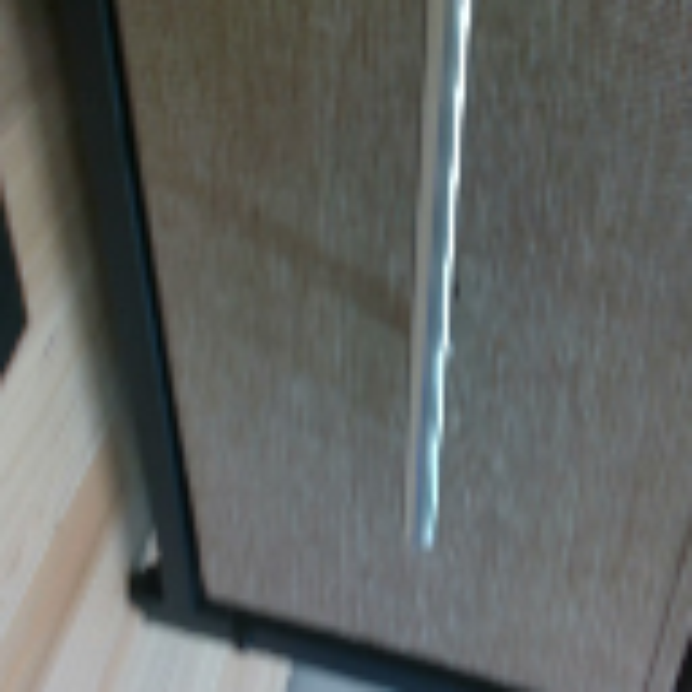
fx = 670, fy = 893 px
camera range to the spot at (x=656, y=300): 18.9 cm
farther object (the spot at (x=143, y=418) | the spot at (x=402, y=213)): The spot at (x=143, y=418)
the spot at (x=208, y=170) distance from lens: 20.8 cm
